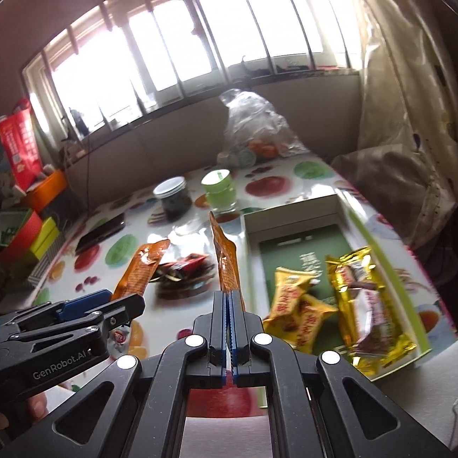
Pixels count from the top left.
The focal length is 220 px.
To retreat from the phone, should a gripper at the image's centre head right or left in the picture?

Right.

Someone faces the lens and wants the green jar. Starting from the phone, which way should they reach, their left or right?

Left.

